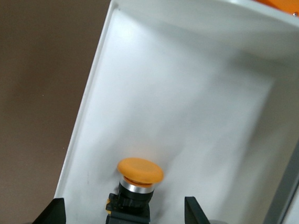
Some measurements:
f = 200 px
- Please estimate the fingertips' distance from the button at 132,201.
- 10mm.
